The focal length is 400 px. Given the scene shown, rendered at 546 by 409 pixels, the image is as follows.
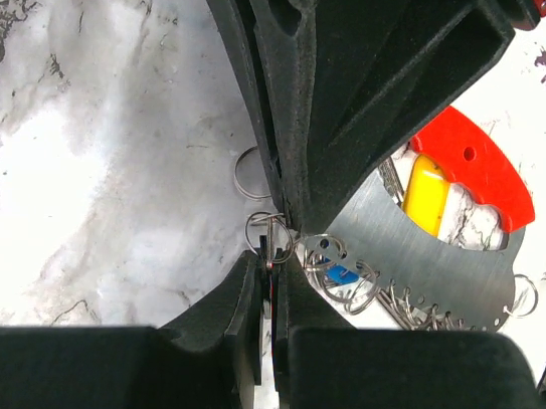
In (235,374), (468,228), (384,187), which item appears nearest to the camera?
(235,374)

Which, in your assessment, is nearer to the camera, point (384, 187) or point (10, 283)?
point (10, 283)

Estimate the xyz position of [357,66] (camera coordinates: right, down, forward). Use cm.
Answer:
(2.1, -3.4, 9.6)

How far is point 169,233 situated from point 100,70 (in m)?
0.063

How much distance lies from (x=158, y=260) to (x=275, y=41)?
10.4 cm

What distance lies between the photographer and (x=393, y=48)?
95 mm

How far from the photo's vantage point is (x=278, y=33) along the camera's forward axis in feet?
0.246

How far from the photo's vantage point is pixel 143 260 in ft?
0.501

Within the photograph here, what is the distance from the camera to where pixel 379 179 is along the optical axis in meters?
0.173

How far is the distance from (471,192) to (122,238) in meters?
0.160

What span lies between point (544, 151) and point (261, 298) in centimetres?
18.0

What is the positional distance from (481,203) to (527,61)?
0.076 metres

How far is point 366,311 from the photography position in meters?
0.183

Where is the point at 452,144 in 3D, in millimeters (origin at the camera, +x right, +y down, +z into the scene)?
(83, -28, 179)

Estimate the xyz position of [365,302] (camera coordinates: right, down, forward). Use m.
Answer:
(0.043, 0.046, 0.182)

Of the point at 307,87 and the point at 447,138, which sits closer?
the point at 307,87

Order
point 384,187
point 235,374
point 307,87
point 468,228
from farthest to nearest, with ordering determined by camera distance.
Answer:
point 468,228, point 384,187, point 307,87, point 235,374

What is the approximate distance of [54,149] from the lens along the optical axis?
14.0 cm

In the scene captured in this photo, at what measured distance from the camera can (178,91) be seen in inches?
5.87

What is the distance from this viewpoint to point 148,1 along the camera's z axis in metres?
0.143

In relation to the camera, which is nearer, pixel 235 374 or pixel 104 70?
pixel 235 374

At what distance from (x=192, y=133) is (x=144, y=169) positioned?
0.023m

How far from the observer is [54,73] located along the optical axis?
0.137 metres
